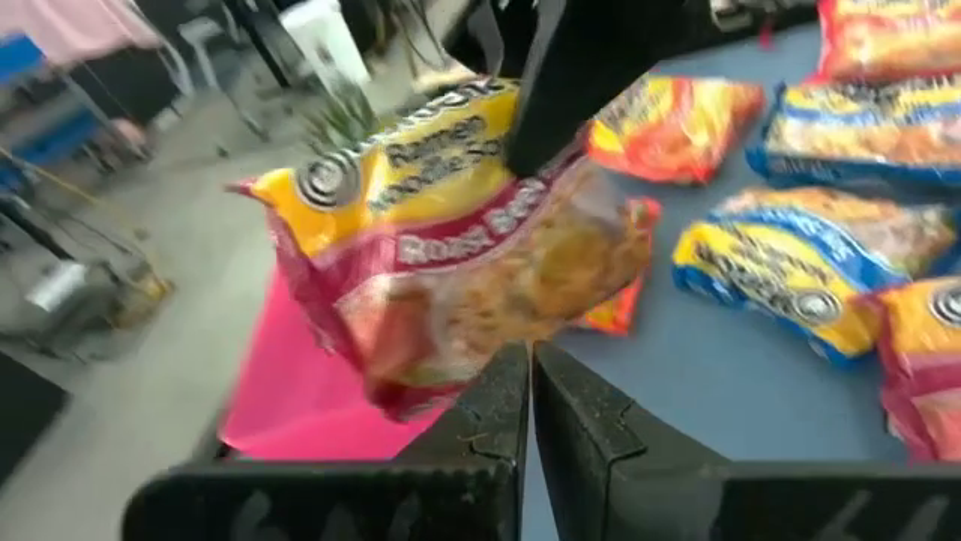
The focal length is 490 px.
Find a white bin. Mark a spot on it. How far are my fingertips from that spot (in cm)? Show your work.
Where the fingertips would meet: pixel (529, 360), depth ≈ 11.0 cm
White bin: pixel (316, 24), depth ≈ 359.9 cm
Forward = object depth − fingertip depth = 359.9 − 11.0 = 348.9 cm
Right of the fingertips ≈ -126.7 cm
Down from the fingertips ≈ -188.6 cm
Distance = √(forward² + right² + down²) = √(348.9² + (-126.7)² + (-188.6)²) = 416.4 cm
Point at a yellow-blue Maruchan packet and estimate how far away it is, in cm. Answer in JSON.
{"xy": [789, 250], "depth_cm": 27.5}
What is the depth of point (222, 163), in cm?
371.5
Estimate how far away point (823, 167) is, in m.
0.322
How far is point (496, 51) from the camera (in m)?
0.213
